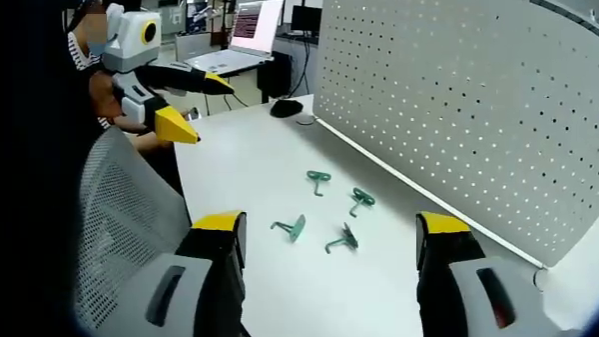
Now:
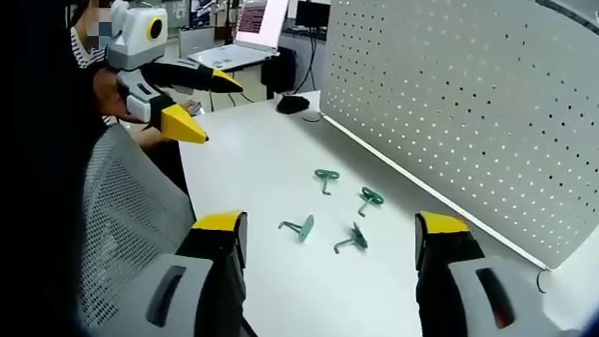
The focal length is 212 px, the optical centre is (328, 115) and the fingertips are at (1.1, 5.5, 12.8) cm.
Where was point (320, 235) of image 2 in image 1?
[311, 235]
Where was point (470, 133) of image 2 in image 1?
[461, 133]
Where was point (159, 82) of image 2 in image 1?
[153, 84]
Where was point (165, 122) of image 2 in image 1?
[158, 123]
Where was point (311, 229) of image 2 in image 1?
[303, 229]
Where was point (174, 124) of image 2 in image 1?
[167, 125]
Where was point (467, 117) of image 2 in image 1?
[457, 117]
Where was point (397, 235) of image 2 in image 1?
[390, 235]
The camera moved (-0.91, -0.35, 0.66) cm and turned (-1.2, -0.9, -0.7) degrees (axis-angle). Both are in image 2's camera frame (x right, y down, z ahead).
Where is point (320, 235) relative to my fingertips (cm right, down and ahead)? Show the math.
In image 1: (311, 235)
Lens distortion: too large to triangulate
Depth ~ 26.6 cm
Right of the camera ~ -1.1 cm
Down from the camera ~ 17.1 cm
From the fingertips = (right, down, depth) - fingertips = (-1.1, 17.1, 26.6) - (1.1, 5.5, 12.8) = (-2.2, 11.6, 13.8) cm
Would the fingertips close on that exact spot? no
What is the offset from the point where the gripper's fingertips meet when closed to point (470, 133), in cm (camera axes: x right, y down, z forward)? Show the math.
In image 1: (461, 133)
Lens distortion: too large to triangulate
Depth ~ 28.0 cm
Right of the camera ~ 22.6 cm
Down from the camera ~ 2.9 cm
From the fingertips = (right, down, depth) - fingertips = (22.6, 2.9, 28.0) - (1.1, 5.5, 12.8) = (21.5, -2.6, 15.2) cm
Would the fingertips close on that exact spot? no
